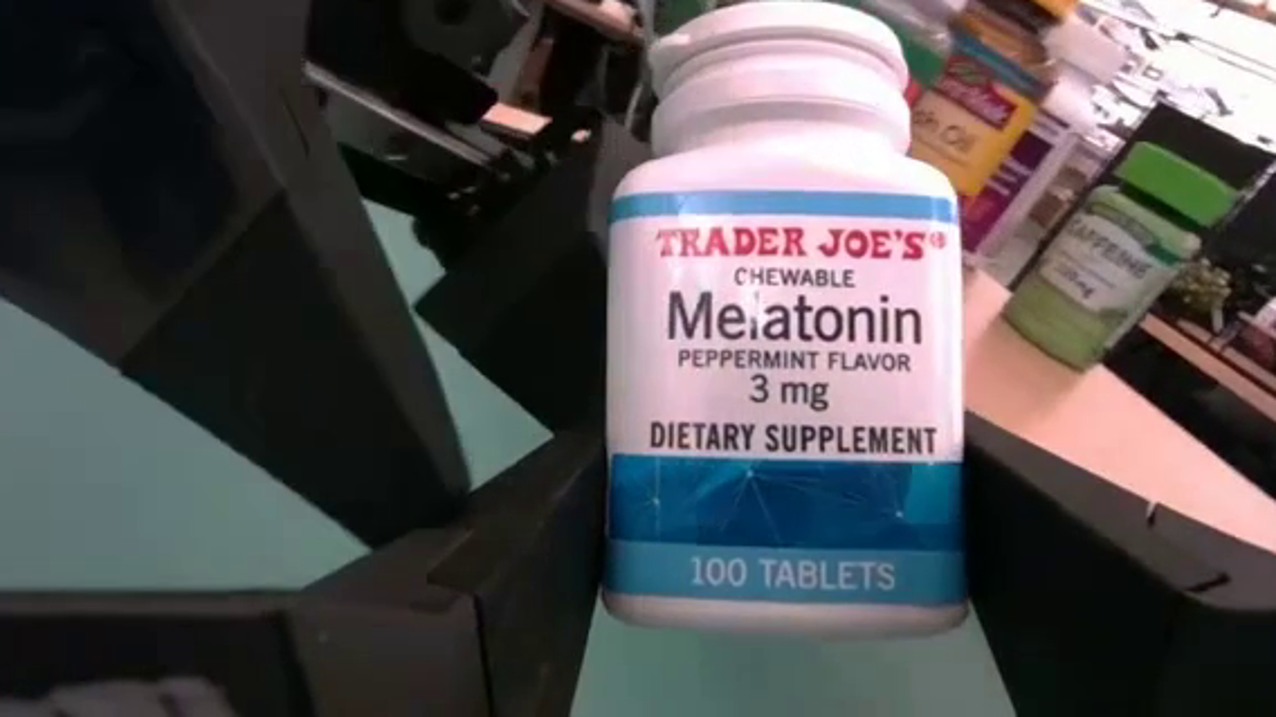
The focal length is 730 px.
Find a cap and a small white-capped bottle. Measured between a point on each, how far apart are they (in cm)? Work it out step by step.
Cap: pixel (1153, 169), depth ≈ 30.2 cm
Small white-capped bottle: pixel (782, 304), depth ≈ 9.1 cm
Difference in the image plane ≈ 19.0 cm
Depth difference = 30.2 − 9.1 = 21.1 cm
Total distance = √(difference in the image plane² + depth difference²) = √(19.0² + 21.1²) = 28.4 cm
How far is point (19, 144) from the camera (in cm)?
8.0
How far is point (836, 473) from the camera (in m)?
0.088
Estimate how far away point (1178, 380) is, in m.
2.265
